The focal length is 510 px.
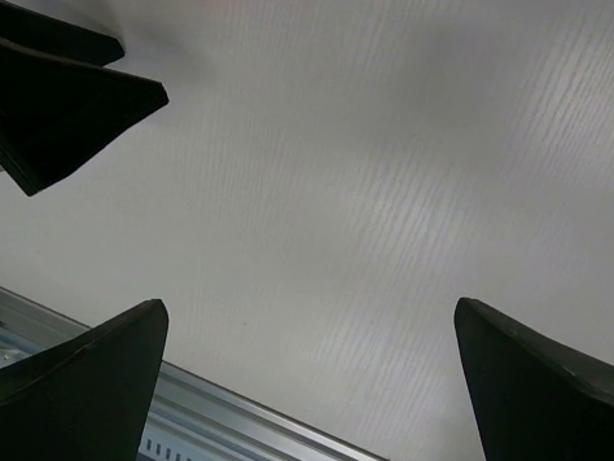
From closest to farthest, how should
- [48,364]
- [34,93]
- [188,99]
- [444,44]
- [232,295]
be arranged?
[48,364], [34,93], [444,44], [188,99], [232,295]

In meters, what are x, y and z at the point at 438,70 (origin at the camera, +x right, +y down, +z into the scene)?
(0.074, -0.090, 0.288)

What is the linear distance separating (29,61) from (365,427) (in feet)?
1.120

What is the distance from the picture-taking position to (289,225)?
35.5 centimetres

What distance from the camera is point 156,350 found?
0.140 m

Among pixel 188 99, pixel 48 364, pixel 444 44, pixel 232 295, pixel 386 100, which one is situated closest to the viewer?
pixel 48 364

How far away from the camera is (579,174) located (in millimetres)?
285

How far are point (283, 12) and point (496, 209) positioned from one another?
17.4cm

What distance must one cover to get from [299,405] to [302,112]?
0.241 meters

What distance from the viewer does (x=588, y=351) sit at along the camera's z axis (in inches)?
12.69

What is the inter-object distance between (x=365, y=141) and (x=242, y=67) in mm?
90

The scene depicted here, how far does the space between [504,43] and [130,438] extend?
0.261 meters

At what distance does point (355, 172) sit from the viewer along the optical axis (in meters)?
0.326

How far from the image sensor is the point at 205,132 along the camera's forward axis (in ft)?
1.140

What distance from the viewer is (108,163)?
0.382 meters

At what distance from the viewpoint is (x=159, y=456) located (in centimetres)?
49.4

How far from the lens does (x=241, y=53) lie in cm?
31.9

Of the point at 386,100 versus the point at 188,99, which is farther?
the point at 188,99

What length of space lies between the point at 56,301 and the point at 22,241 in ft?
0.199

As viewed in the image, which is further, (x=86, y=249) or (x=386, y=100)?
(x=86, y=249)

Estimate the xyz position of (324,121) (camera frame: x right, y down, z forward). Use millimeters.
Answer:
(11, -68, 319)

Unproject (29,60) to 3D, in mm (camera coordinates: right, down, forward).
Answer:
(-123, -76, 227)

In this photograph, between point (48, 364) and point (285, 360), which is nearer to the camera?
point (48, 364)
